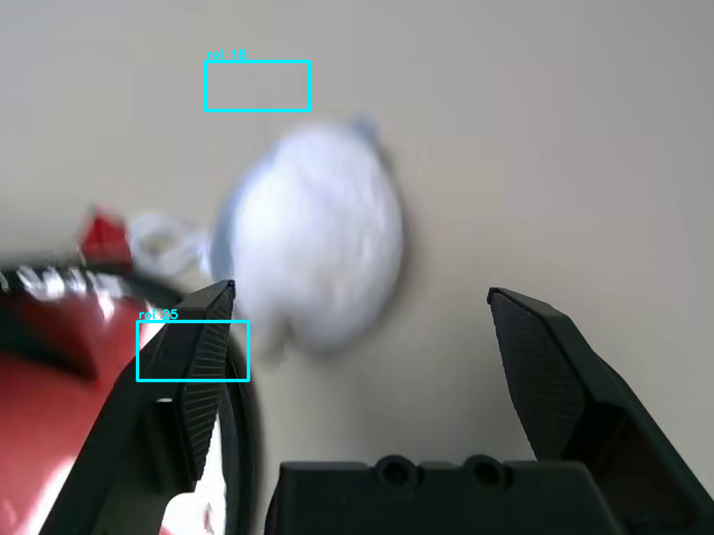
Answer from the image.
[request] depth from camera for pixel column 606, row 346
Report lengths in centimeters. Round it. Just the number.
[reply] 20
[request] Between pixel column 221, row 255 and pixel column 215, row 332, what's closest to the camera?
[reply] pixel column 215, row 332
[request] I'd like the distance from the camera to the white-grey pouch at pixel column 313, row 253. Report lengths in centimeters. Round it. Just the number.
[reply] 19
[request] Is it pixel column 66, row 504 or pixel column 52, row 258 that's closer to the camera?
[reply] pixel column 66, row 504
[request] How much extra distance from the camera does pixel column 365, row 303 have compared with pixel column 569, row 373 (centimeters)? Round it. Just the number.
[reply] 11
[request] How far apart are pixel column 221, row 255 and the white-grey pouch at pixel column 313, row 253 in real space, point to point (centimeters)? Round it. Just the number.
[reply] 5
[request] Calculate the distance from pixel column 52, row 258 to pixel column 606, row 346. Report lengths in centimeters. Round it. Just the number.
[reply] 27
